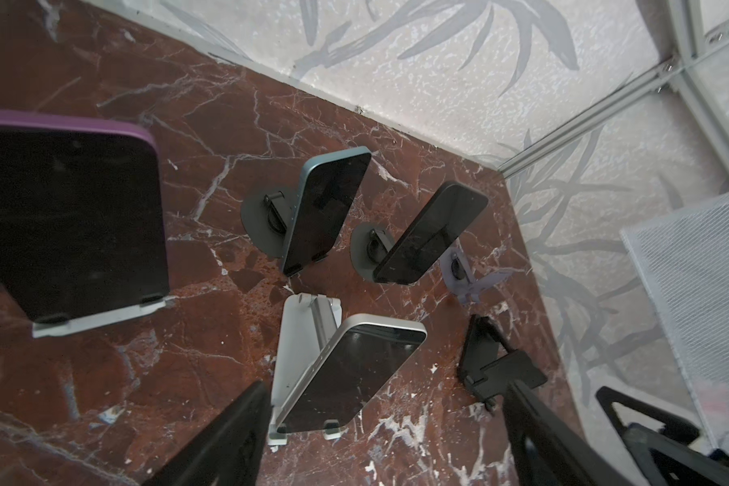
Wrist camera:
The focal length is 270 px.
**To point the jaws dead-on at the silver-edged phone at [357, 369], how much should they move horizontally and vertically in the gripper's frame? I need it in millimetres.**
Left 21 millimetres / down 85 millimetres.

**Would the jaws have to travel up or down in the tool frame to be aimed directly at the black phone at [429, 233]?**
Down.

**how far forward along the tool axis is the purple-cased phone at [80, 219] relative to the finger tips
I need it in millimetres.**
Roughly 70 millimetres.

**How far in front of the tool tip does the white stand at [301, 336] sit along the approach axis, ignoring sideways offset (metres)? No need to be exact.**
Roughly 0.15 metres.

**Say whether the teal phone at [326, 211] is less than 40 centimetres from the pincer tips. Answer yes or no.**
Yes.

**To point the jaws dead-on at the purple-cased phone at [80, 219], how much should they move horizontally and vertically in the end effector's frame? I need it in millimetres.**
Left 156 millimetres / up 35 millimetres.

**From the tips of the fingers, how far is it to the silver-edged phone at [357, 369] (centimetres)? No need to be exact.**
Roughly 12 centimetres.

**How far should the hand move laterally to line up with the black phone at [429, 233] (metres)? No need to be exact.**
Right 0.05 metres.

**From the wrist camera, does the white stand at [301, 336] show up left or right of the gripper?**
Left.

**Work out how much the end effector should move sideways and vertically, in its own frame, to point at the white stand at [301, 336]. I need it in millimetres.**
Left 86 millimetres / down 120 millimetres.

